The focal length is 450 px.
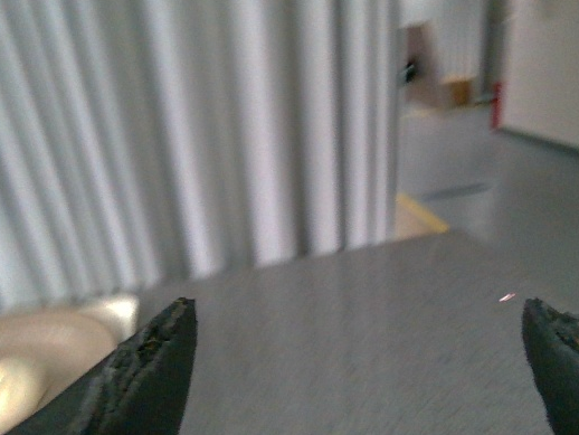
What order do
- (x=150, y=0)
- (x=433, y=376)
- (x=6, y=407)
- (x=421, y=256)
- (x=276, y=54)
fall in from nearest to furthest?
(x=6, y=407) → (x=433, y=376) → (x=150, y=0) → (x=276, y=54) → (x=421, y=256)

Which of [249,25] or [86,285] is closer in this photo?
[249,25]

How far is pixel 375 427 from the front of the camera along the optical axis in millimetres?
381

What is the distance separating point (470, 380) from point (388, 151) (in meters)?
0.342

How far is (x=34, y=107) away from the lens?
517 millimetres

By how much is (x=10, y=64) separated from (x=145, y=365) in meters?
0.541

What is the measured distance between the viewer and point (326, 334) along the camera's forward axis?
0.509 meters

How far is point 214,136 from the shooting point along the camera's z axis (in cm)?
61.0

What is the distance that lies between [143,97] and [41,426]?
55.2 cm

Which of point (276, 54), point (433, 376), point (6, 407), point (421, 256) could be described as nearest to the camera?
point (6, 407)

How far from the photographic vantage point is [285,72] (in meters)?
0.592

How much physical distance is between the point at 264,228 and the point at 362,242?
15.7 cm

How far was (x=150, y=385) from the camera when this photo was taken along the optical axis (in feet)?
0.256

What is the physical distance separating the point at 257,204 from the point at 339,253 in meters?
0.153

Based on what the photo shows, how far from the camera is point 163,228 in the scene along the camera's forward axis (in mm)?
630

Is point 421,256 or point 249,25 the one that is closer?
point 249,25

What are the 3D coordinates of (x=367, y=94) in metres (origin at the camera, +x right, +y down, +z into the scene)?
(0.107, -0.169, 0.605)

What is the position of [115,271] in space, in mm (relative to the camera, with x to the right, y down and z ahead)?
(-235, 73, 618)

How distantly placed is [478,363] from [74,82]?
0.537 metres

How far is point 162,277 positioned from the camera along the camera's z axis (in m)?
0.644

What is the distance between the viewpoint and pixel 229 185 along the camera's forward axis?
65.1 cm

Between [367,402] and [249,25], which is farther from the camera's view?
[249,25]

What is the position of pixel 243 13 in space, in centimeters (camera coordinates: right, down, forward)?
(-5.7, -25.0, 54.6)
